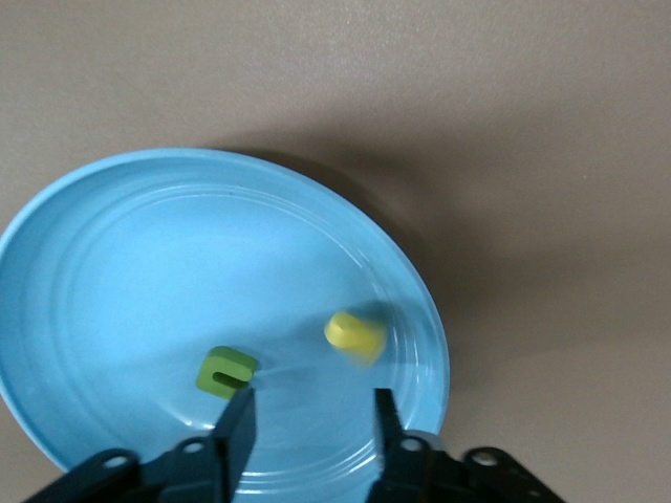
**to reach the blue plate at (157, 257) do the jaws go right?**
No.

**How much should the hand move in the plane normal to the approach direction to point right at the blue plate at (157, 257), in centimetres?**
Left by 6.7 centimeters / up by 6.1 centimeters.

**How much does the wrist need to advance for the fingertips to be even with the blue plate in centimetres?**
Approx. 1.5 centimeters.

